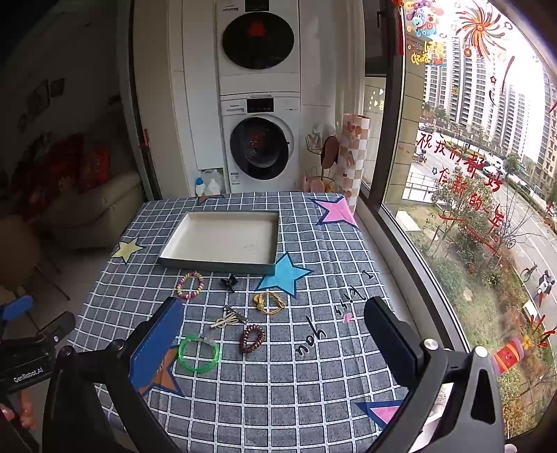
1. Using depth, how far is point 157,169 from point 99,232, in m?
approximately 0.607 metres
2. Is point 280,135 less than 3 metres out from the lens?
yes
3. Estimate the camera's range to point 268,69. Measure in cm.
approximately 116.6 centimetres
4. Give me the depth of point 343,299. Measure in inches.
approximately 16.3 inches
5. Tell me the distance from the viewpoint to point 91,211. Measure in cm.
approximately 100.7 centimetres
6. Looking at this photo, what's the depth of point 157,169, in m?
approximately 1.279 metres
